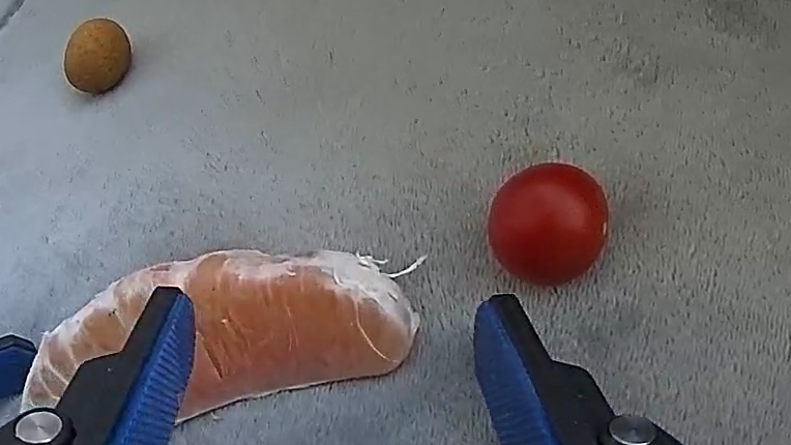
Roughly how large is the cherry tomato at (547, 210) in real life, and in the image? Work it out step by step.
True size ≈ 2.5 cm
Endpoints: (547, 162), (547, 285)
Size in the image = 285 − 162 = 123 px
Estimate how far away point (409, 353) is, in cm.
13.3
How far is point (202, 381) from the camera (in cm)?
14.2
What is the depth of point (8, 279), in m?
0.19
